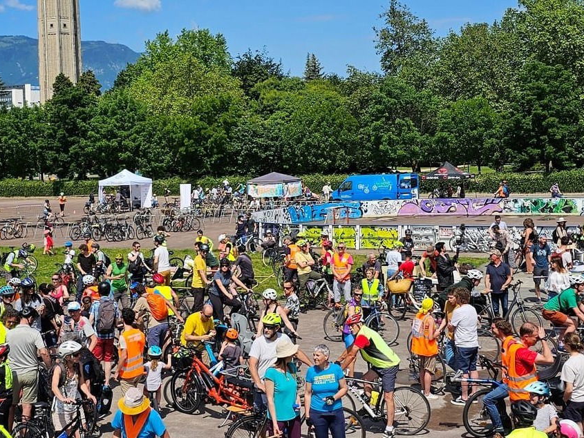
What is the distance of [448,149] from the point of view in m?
63.0

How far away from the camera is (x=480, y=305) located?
14.9m

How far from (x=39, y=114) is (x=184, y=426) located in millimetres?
72031

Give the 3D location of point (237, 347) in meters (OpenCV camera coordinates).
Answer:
(-0.74, 1.75, 10.40)

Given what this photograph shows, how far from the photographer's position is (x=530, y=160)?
59.6 meters

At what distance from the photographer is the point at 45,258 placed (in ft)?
87.1

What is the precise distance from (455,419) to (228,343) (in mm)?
3195

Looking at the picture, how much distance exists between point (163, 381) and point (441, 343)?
4.42 meters

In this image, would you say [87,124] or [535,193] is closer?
[535,193]

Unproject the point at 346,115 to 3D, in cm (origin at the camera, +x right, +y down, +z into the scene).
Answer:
(479, -914, 6726)

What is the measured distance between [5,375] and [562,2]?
7501 cm

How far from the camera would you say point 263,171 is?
2649 inches

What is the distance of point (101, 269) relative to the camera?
61.6 ft

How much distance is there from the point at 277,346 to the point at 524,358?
9.43 feet

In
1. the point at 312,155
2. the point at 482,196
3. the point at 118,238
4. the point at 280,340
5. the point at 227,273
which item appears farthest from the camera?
the point at 312,155

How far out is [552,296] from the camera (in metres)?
15.2

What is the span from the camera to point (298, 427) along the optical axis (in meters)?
8.06

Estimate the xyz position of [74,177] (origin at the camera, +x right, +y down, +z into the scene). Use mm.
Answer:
(-21612, -4151, 75597)

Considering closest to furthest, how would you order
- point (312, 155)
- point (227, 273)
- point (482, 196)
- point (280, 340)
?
point (280, 340), point (227, 273), point (482, 196), point (312, 155)

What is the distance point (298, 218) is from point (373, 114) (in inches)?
1120

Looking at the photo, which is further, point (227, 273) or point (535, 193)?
point (535, 193)

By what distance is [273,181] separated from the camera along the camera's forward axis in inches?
1748

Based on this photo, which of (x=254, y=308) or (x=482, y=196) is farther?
(x=482, y=196)
